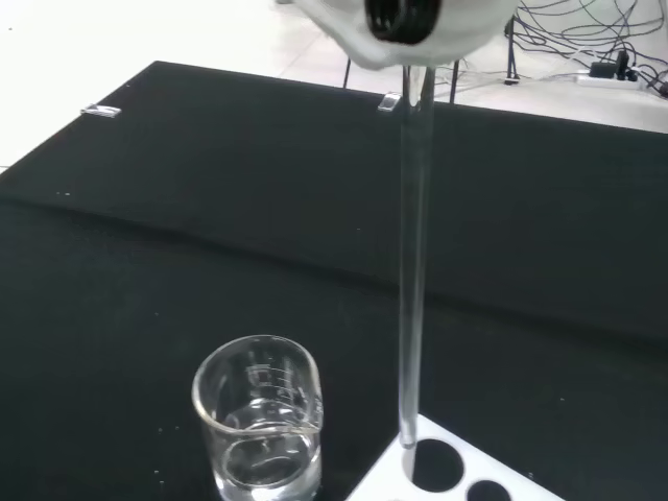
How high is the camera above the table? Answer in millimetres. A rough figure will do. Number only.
376
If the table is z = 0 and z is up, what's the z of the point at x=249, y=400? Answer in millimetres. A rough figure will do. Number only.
45
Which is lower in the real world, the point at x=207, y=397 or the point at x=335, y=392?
point at x=335, y=392
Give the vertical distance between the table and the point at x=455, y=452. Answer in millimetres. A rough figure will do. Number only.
86
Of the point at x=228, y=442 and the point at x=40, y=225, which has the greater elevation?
point at x=228, y=442
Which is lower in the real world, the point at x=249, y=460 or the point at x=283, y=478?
point at x=283, y=478
